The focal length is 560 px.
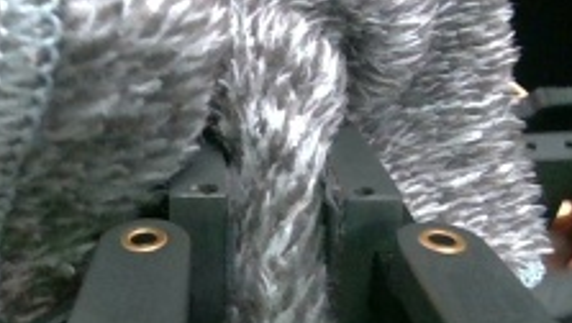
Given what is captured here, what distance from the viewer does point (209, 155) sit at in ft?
0.285

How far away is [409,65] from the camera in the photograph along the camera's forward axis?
0.329 feet

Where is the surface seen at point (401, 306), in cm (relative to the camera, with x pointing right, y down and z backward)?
(1.5, 1.9, -7.4)

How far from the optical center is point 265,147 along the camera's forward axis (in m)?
0.084

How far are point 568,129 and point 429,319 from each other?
0.124m

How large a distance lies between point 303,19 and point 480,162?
0.049m

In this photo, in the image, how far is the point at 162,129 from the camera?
0.261 feet

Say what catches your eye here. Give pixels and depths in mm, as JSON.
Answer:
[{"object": "grey cloth", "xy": [247, 52], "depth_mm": 86}]

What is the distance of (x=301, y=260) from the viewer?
3.16 inches

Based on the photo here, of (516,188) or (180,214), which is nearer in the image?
(180,214)

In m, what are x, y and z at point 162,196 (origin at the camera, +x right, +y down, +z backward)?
(-0.019, 0.005, -0.084)

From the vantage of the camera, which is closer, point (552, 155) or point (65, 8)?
point (65, 8)

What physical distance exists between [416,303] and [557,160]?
112mm

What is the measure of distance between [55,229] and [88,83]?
2.5cm

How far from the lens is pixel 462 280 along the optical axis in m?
0.068

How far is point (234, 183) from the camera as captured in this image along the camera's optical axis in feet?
0.276

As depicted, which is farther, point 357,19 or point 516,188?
point 516,188

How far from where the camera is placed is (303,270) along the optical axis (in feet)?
0.263
